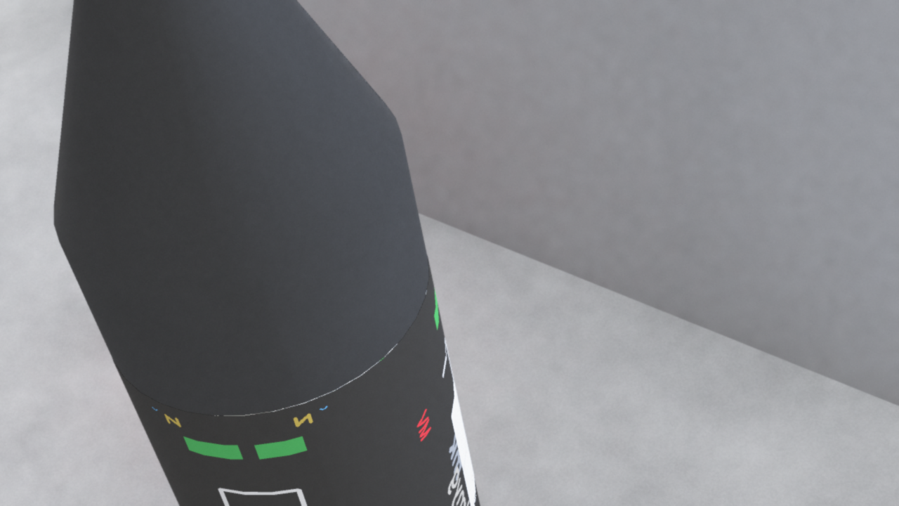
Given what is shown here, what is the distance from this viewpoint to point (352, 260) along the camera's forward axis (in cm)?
26.5

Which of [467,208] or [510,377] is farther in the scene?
[467,208]

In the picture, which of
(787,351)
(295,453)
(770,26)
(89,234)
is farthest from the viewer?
(787,351)

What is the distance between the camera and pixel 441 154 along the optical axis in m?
0.520

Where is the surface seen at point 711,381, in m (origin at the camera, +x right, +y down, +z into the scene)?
(0.092, 0.045, 0.464)

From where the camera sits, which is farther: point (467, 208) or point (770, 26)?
point (467, 208)

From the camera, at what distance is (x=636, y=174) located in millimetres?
455

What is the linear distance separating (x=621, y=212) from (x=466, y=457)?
0.516ft

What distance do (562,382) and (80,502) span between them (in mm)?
176

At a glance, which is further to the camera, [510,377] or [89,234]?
[510,377]

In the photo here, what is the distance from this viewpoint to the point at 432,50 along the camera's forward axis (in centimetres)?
48.3

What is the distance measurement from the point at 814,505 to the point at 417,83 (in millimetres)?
210

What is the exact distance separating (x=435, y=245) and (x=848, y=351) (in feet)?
0.568

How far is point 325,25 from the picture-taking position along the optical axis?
20.29 inches

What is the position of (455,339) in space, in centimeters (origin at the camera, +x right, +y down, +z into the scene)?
(0.2, 3.2, 49.8)

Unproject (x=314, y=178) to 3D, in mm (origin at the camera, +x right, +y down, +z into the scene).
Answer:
(-26, -14, 256)

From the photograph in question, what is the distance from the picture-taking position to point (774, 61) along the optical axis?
387 mm

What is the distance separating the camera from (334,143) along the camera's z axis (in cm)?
25.9

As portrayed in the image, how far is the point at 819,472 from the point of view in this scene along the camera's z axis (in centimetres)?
42.9

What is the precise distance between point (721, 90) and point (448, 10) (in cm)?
10.8

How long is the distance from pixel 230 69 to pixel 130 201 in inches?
1.28

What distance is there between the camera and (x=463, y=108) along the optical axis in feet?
1.618

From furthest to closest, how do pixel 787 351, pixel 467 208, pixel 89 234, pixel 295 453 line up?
1. pixel 467 208
2. pixel 787 351
3. pixel 295 453
4. pixel 89 234
